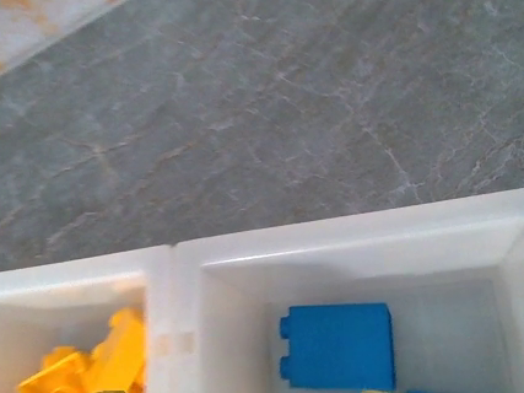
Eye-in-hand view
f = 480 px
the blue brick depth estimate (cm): 18
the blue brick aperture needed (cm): 4
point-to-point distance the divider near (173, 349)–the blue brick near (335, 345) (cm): 6
